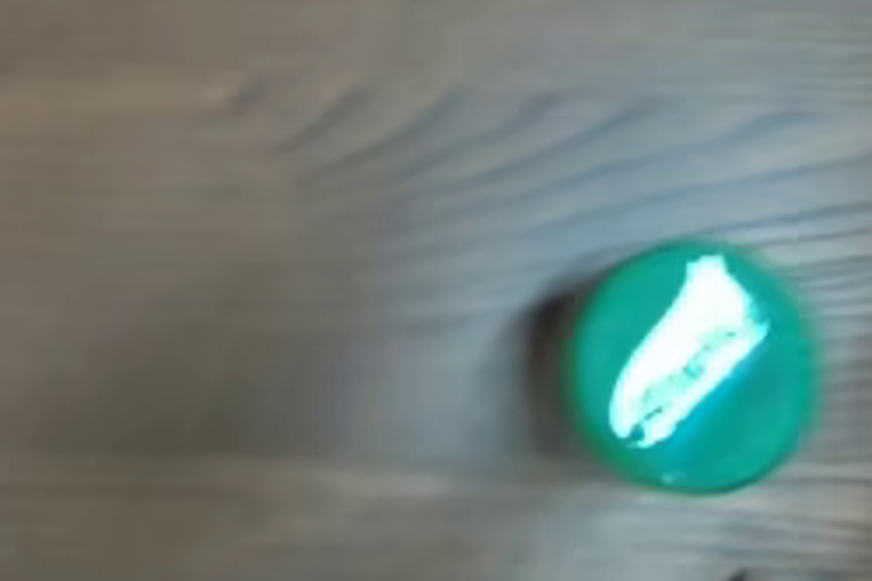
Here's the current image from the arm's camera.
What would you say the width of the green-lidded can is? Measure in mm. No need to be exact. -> 66 mm.
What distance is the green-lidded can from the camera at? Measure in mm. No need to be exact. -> 286 mm.
